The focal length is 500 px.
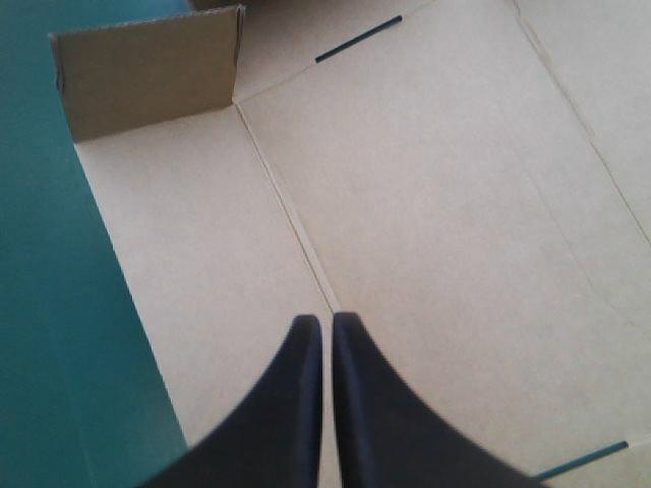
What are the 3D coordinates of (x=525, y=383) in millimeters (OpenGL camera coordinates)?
(114, -93, -285)

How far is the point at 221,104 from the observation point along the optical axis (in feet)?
1.097

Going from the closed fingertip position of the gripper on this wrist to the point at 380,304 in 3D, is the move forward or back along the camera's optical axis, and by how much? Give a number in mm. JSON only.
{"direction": "forward", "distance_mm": 182}

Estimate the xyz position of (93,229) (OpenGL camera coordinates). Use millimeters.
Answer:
(-152, -7, -337)

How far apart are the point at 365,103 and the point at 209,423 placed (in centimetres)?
22.1

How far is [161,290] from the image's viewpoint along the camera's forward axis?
1.065 feet

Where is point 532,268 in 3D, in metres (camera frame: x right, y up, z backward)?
(0.121, -0.029, -0.290)

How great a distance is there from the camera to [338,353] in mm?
96

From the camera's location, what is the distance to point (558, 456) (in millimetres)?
279

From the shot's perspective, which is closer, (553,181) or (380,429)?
(380,429)

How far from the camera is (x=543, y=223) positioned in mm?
292

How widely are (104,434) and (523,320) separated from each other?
0.265m

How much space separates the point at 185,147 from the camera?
333 millimetres

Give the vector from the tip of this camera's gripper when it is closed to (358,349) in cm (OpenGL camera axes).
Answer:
(0.5, 0.7, 2.4)

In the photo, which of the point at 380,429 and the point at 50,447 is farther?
the point at 50,447

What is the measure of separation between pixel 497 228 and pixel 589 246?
0.050m

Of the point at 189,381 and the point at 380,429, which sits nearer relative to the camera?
the point at 380,429

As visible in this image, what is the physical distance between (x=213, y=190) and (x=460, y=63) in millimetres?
174

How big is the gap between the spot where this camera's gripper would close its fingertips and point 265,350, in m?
0.199

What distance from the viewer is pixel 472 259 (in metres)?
0.296

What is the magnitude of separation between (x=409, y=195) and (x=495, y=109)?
0.073m

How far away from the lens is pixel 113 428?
0.320 metres

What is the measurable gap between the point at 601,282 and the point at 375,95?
0.170 metres

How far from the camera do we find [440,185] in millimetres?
303

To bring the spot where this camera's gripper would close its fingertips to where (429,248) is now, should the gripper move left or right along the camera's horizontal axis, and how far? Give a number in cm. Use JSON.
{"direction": "right", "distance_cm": 6.3}
